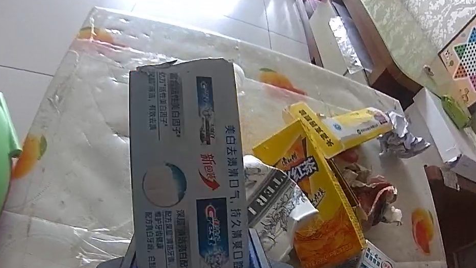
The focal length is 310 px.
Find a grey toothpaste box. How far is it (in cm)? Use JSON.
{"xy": [189, 225], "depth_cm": 9.5}
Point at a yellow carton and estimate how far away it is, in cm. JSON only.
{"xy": [319, 195], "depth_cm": 25.2}
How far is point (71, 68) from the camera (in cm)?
31.7
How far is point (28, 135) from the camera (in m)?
0.265
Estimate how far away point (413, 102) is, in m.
0.727
